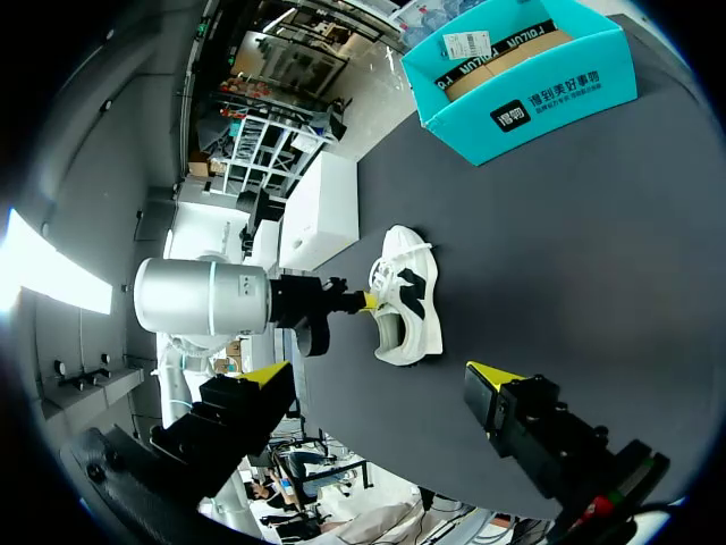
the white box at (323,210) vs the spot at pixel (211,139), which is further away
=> Probably the spot at pixel (211,139).
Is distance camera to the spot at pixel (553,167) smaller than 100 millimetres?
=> No.
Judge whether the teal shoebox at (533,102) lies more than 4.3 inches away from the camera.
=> Yes.
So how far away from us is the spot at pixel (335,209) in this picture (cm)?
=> About 66.4 centimetres from the camera.
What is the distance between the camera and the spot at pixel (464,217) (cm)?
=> The spot at pixel (464,217) sits about 42.5 centimetres away.
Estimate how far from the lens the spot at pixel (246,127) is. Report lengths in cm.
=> 253.8 centimetres or so.
